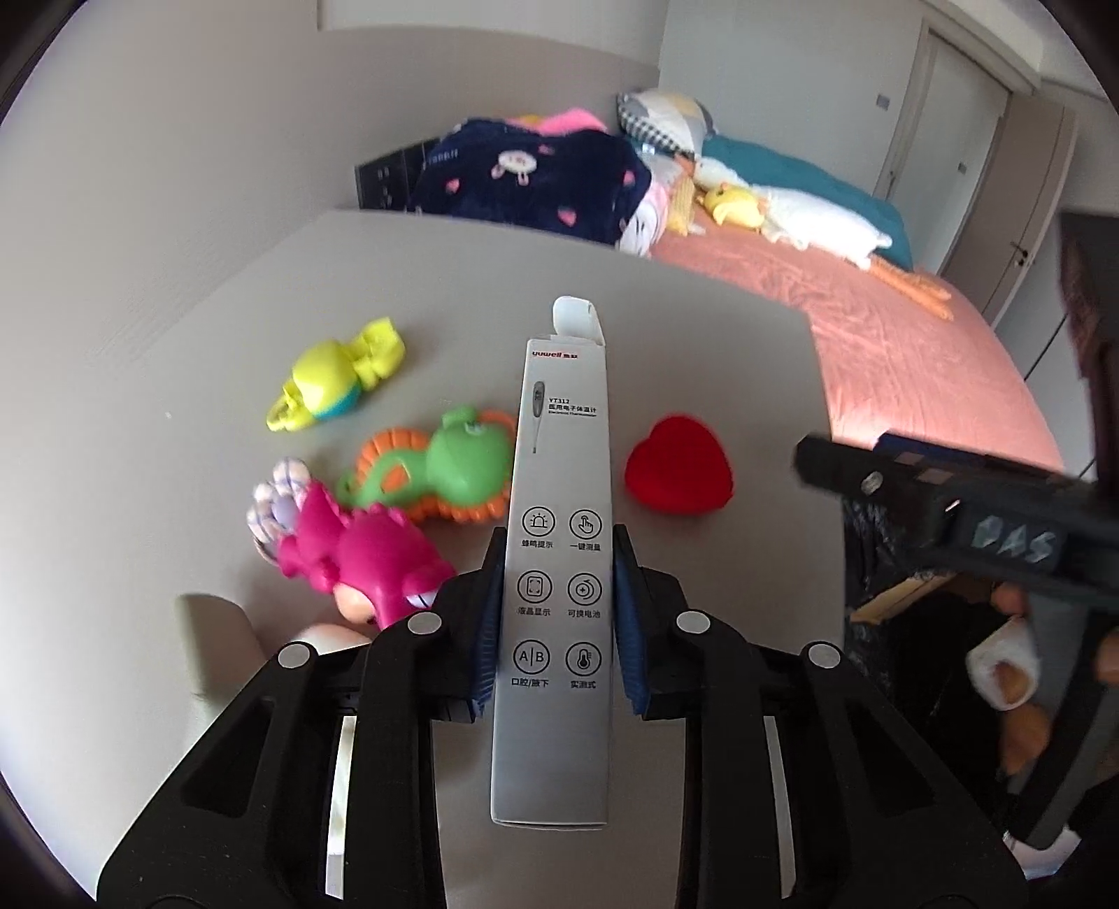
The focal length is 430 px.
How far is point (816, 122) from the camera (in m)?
1.72
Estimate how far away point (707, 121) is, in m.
1.44
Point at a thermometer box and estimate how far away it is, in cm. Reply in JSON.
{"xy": [550, 781], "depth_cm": 7.3}
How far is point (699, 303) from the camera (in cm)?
29.0
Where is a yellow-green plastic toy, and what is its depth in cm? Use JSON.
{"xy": [332, 373], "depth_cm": 17.2}
